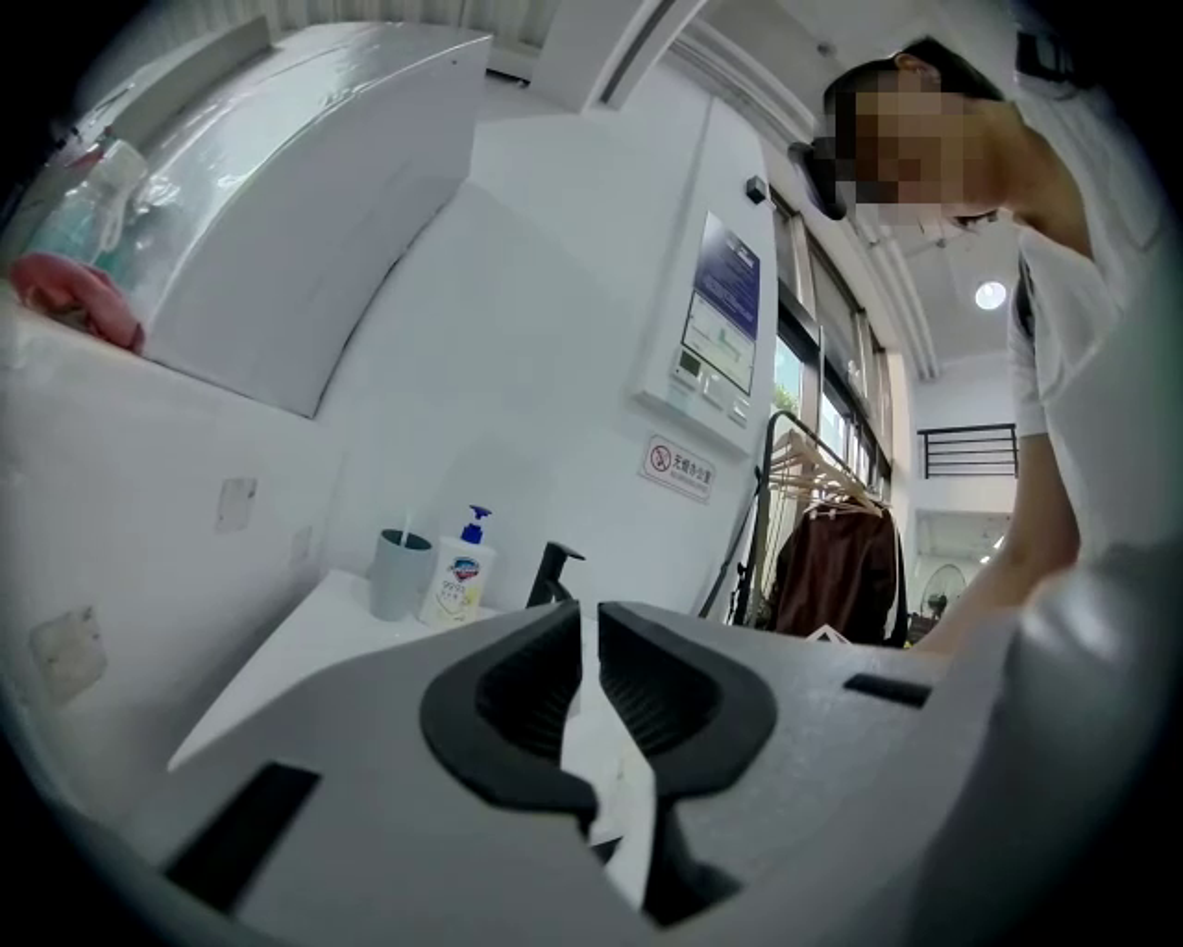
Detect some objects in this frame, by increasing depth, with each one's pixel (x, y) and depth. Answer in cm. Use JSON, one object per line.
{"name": "gray cup", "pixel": [400, 576], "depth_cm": 33.5}
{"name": "white soap dispenser bottle", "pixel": [463, 566], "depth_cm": 38.6}
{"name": "black faucet", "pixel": [546, 589], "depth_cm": 44.8}
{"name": "black clothes rack", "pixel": [745, 611], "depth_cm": 65.8}
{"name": "no smoking sign", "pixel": [666, 463], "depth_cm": 70.4}
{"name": "blue white wall poster", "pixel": [721, 324], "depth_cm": 75.3}

